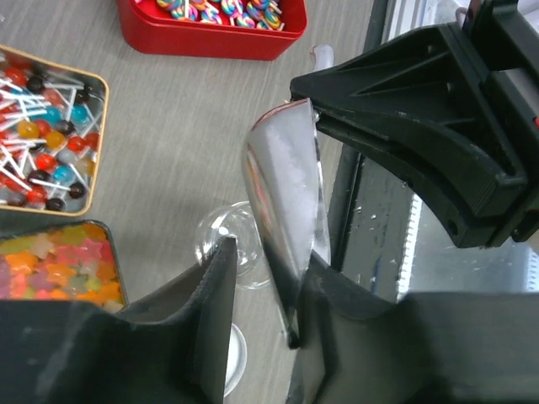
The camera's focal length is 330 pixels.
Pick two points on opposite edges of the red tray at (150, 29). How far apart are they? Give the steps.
True size ≈ 18.8 cm
Edges: (122, 30), (304, 30)
Apparent size = 304 - 122 = 182 px
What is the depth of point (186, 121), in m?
0.343
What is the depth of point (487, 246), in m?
0.144
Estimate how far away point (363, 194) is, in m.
0.457
